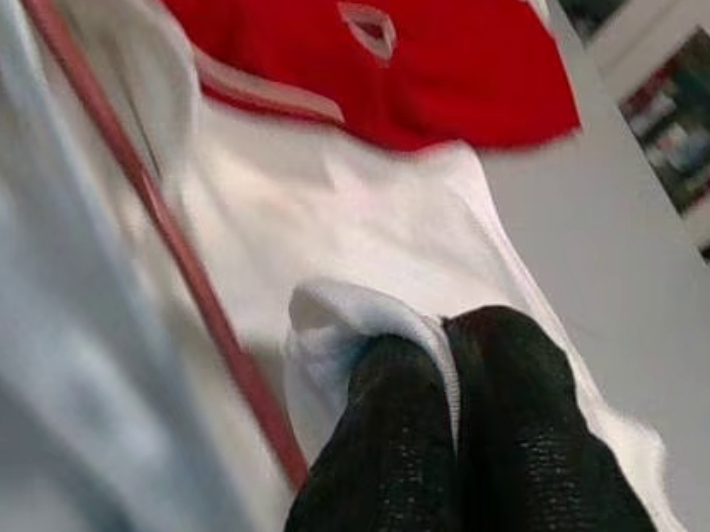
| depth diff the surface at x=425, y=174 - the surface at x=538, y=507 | 0.411 m |
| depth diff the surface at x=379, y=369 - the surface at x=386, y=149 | -0.357 m |
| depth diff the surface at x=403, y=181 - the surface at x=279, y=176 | 0.089 m |
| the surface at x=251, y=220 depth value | 0.323 m |
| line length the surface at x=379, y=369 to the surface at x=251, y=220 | 0.253 m |
